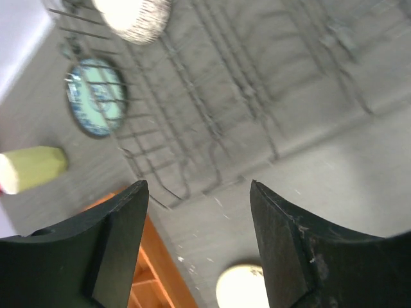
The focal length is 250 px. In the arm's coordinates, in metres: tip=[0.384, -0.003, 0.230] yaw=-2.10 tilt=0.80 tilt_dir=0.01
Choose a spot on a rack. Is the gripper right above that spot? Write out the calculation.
Rack: at (198, 192)
Where the gripper would land: (276, 139)
Error right in the picture ≈ -0.123 m
Error up in the picture ≈ -0.097 m
Picture right, in the arm's axes = (cos(yaw), sin(yaw)) = (cos(-2.10), sin(-2.10)) = (-0.505, -0.863)
Picture up, in the arm's axes = (-sin(yaw), cos(yaw)) = (0.863, -0.505)
Move = error right × picture right + error up × picture up = -0.123 × (-0.505, -0.863) + (-0.097) × (0.863, -0.505) = (-0.022, 0.155) m
New position = tip + move = (0.384, -0.003) + (-0.022, 0.155) = (0.362, 0.152) m
Distance to move = √((-0.022)² + 0.155²) = 0.157 m
Lined up (within 0.02 m)? 0.157 ≥ 0.02, so no
